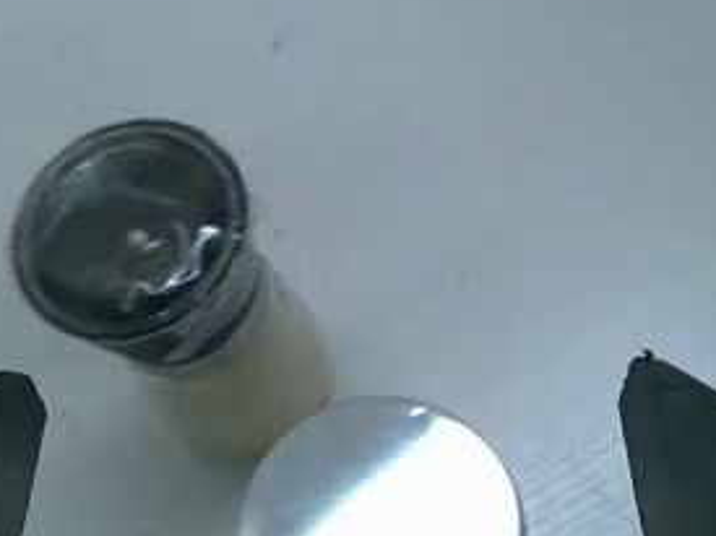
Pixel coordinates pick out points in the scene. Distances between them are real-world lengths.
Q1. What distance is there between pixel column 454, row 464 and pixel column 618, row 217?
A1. Around 20.5cm.

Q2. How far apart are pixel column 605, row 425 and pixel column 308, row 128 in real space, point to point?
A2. Around 16.7cm.

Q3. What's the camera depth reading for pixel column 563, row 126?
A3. Around 40.5cm.

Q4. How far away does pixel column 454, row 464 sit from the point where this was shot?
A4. Around 20.5cm.

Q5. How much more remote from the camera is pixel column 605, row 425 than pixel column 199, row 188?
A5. Around 9.5cm.

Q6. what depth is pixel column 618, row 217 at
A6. Around 38.6cm.

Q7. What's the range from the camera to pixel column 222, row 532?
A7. Around 35.8cm.

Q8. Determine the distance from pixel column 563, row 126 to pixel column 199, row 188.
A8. Around 19.3cm.

